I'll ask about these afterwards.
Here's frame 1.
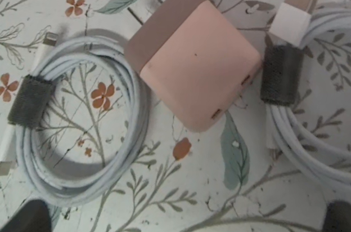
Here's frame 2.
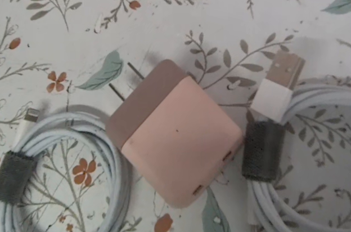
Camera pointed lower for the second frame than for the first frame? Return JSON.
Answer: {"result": "no"}
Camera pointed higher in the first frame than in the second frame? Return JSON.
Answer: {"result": "no"}
